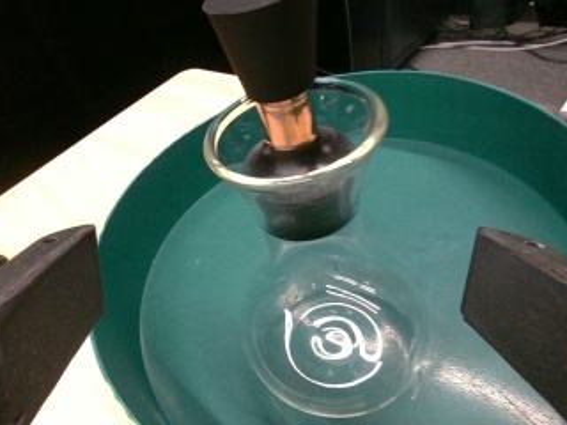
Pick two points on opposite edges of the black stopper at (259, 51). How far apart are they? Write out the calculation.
True size ≈ 2.2 cm
Endpoints: (224, 51), (314, 51)
Size in the image = 314 − 224 = 90 px
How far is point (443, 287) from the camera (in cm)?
21.9
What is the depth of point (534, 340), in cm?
7.3
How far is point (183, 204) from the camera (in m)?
0.315
